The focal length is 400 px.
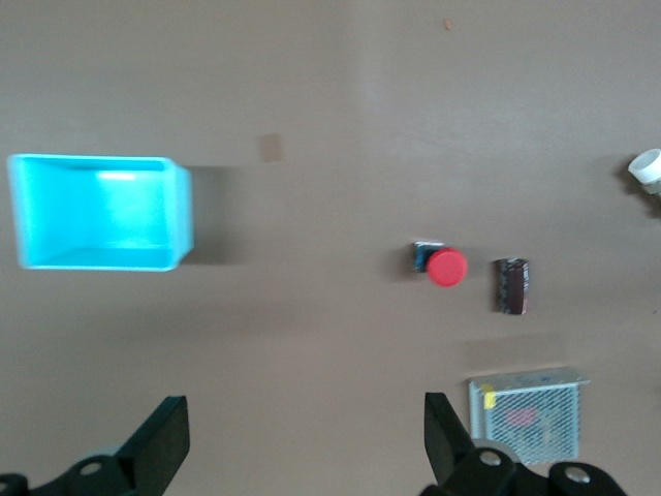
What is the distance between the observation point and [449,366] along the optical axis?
0.487 m

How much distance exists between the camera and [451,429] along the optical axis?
0.121m

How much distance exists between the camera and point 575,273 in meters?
0.472

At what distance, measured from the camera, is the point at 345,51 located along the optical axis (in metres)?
0.424

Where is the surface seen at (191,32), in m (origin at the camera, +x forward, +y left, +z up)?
(0.416, 0.149, 0.230)

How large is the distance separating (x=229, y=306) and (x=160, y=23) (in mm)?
312

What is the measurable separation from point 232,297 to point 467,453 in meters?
0.386

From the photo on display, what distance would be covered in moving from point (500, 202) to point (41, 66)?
0.517m

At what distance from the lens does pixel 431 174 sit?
44.8 centimetres

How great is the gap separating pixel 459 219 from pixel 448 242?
2.8 cm

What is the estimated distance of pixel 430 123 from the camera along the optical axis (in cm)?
43.9

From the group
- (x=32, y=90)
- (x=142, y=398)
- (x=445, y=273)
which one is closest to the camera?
(x=445, y=273)

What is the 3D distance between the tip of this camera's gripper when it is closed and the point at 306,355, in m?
0.322

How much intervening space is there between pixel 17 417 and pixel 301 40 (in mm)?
551

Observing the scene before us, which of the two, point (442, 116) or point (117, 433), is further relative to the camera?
point (117, 433)

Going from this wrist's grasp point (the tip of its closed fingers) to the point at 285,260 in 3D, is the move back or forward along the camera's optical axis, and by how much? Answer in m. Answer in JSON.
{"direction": "forward", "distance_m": 0.295}

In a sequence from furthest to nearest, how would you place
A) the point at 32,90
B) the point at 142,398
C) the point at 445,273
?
the point at 142,398 → the point at 32,90 → the point at 445,273

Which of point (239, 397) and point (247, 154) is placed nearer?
point (247, 154)

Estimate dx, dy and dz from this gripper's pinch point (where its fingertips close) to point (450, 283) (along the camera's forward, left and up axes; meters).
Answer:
(0.227, -0.125, 0.032)

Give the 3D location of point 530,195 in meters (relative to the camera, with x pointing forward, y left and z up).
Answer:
(0.455, -0.225, 0.065)

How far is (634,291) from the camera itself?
1.566 ft

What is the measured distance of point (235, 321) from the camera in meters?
0.470

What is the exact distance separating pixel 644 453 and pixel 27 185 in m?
0.775

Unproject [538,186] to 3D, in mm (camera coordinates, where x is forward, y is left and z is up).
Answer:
(453, -233, 75)

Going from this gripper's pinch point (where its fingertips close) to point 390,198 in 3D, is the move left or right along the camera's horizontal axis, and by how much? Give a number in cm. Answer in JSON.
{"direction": "right", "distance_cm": 7.5}

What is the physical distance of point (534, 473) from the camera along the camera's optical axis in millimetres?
106

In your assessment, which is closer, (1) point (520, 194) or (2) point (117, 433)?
(1) point (520, 194)
